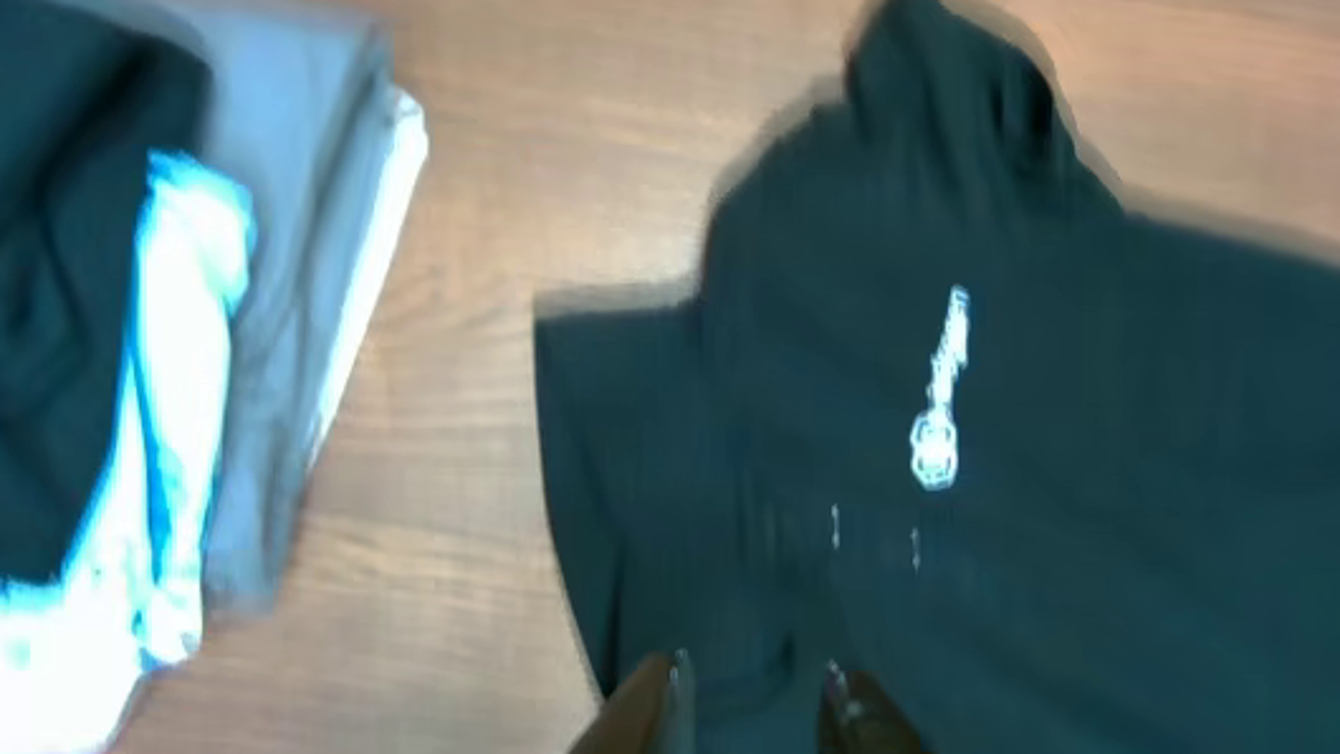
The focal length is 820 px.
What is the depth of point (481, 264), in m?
0.39
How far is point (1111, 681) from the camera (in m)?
0.41
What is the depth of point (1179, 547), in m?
0.43
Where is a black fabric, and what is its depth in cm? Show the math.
Position in the image: (77, 94)
Edges: (78, 13), (78, 527)
Apparent span = 527 − 13 = 514 px
Real span ≈ 16.7 cm
Depth = focal length × real span / apparent span = 820 × 16.7 / 514 = 26.6 cm
